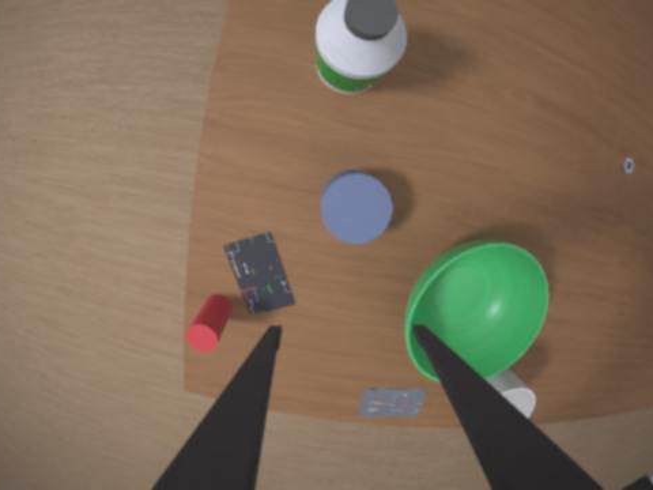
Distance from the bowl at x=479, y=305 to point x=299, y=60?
I get 330 mm.

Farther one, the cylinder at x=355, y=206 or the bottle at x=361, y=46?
The cylinder, by depth.

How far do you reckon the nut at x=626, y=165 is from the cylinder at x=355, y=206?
Just about 375 mm.

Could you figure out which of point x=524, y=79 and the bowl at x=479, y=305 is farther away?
It's the bowl at x=479, y=305.

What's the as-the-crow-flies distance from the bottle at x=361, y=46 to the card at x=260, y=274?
246 mm or so.

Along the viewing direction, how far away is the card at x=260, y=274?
Maybe 353 mm.

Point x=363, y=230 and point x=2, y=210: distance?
About 1507 mm.

